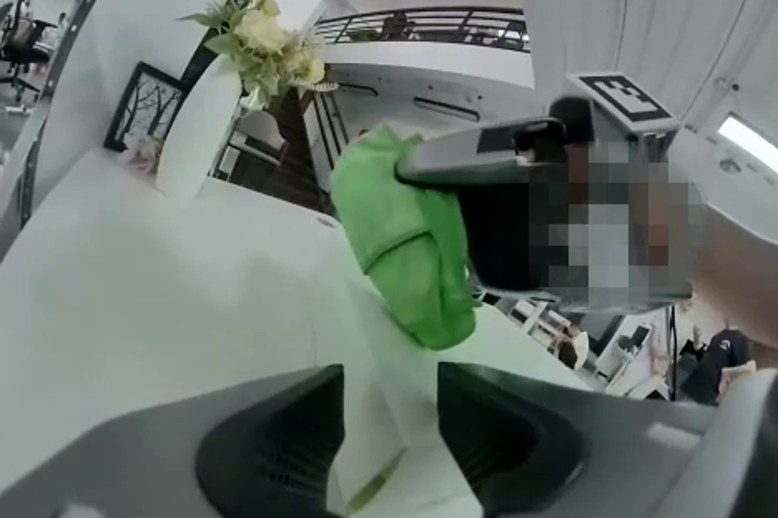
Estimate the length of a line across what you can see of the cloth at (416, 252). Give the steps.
True size ≈ 17.2 cm
Edge pixels: (366, 135), (456, 344)
Size in pixels = √((456 - 366)² + (344 - 135)²) = 228 px
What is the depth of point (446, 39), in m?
2.983
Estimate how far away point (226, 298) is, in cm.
18.1
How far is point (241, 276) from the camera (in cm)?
22.2
